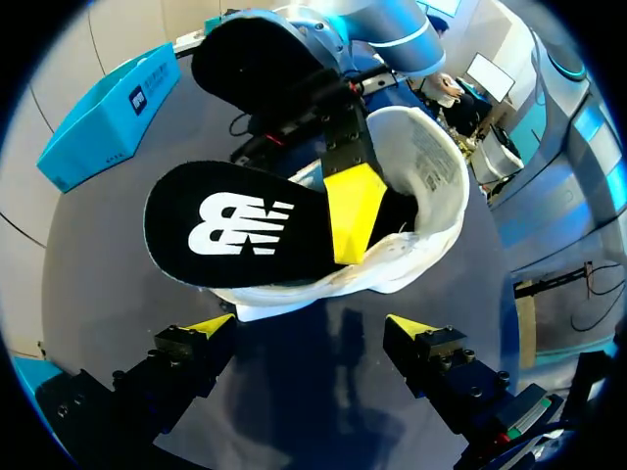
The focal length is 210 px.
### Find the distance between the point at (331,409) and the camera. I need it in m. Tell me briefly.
Looking through the camera, the point at (331,409) is about 0.159 metres away.

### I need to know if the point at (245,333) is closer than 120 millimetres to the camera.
No

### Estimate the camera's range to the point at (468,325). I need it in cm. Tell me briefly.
The distance from the camera to the point at (468,325) is 20.0 centimetres.

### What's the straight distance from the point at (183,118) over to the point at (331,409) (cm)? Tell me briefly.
The straight-line distance between the point at (183,118) and the point at (331,409) is 50.5 centimetres.

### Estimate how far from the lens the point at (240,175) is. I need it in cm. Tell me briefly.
The point at (240,175) lies at roughly 7.1 centimetres from the camera.

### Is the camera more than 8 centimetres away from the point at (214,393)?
Yes

